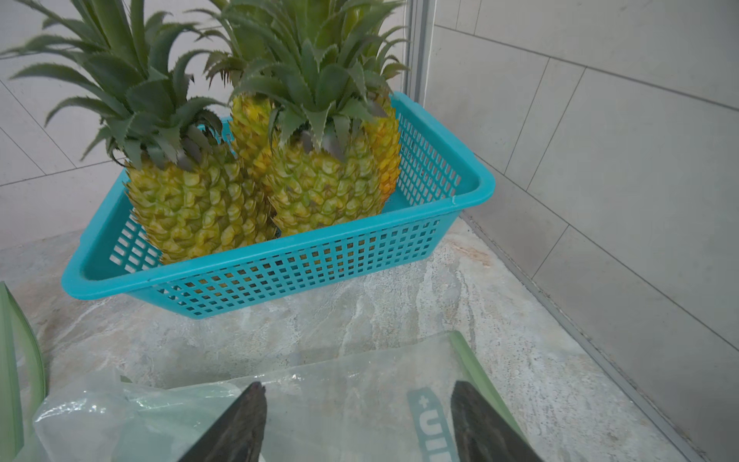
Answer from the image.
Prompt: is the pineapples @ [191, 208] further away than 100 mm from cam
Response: Yep

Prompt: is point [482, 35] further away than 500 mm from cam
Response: Nope

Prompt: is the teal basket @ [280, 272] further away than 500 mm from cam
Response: Nope

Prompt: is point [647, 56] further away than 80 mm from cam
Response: Yep

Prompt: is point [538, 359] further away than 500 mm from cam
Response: Nope

